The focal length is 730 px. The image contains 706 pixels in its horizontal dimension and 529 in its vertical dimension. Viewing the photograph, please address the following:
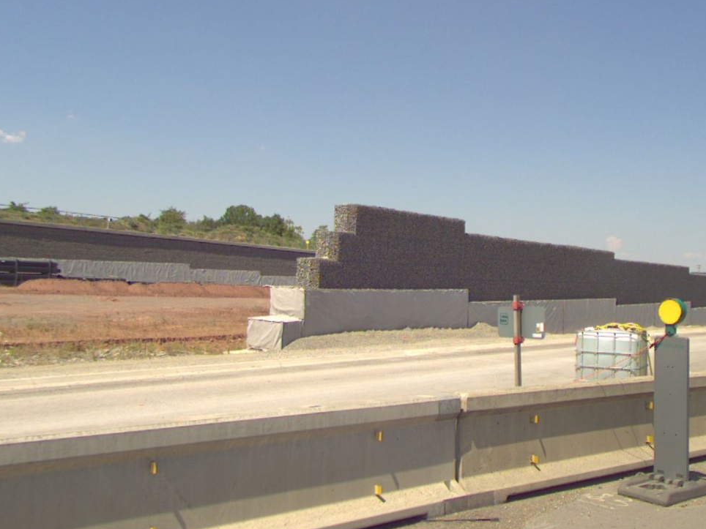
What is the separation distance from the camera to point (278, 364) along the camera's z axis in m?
16.5

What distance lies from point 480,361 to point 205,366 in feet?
22.8

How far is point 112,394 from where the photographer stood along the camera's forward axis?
11.1 m

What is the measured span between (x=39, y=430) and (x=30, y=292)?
136 feet

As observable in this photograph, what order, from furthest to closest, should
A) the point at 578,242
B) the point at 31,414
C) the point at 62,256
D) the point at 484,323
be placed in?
the point at 62,256
the point at 578,242
the point at 484,323
the point at 31,414

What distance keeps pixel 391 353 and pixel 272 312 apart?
611cm

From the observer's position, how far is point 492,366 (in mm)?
16842

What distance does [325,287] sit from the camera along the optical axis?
24730 millimetres

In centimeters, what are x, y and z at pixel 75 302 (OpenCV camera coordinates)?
(-1544, 203, 4055)

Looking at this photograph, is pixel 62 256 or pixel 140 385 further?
pixel 62 256

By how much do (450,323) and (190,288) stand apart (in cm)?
3496

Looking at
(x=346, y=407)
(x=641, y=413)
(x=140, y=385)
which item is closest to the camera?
(x=641, y=413)

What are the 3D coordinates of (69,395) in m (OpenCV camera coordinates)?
(-4.23, 1.88, 10.81)

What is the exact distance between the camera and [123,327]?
2963 centimetres

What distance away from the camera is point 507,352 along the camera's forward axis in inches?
843

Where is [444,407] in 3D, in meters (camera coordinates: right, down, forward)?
(1.35, 2.01, 10.55)

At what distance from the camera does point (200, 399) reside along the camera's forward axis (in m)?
10.8

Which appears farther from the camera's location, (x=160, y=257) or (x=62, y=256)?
(x=160, y=257)

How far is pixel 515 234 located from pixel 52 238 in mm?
41777

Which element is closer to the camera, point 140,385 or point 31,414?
point 31,414

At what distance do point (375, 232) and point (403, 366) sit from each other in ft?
38.1

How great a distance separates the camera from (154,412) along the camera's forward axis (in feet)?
31.5

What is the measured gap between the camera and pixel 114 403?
1020cm
